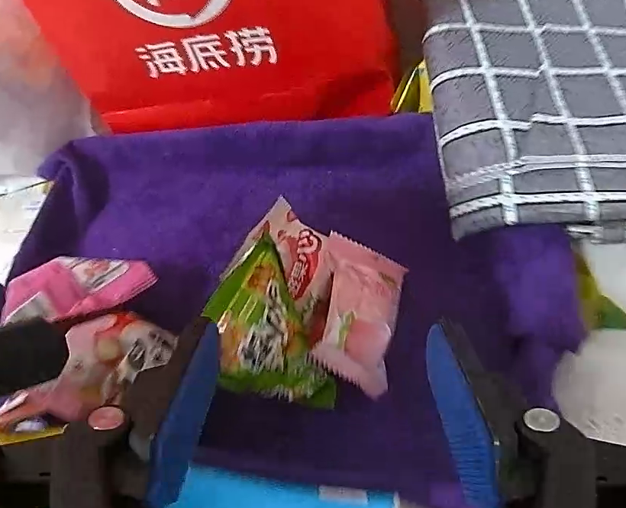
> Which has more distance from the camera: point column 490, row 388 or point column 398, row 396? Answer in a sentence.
Between point column 490, row 388 and point column 398, row 396, the one that lies farther from the camera is point column 398, row 396.
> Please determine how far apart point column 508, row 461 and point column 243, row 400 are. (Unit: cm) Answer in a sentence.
Going straight from point column 508, row 461 to point column 243, row 400 covers 18 cm.
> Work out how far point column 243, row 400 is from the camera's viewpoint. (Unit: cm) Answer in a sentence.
Along the camera's viewing axis, point column 243, row 400 is 24 cm out.
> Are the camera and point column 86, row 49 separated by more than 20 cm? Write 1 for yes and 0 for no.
1
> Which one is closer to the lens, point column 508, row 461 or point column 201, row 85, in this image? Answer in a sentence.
Of point column 508, row 461 and point column 201, row 85, the one in front from the camera's view is point column 508, row 461.
